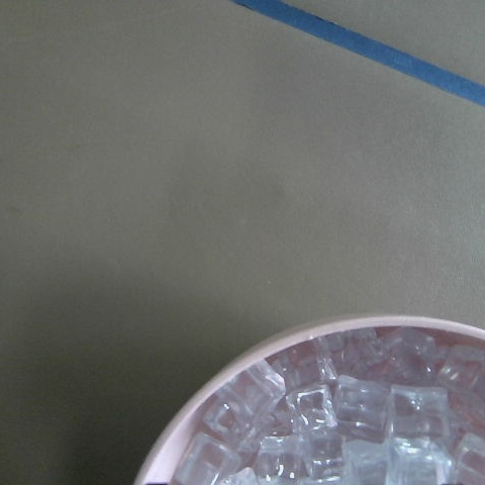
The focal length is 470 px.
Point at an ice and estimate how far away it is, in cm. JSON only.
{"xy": [360, 401], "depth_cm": 21.9}
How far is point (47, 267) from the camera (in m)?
0.26
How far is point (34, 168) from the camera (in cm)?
26.0
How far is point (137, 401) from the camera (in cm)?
27.0
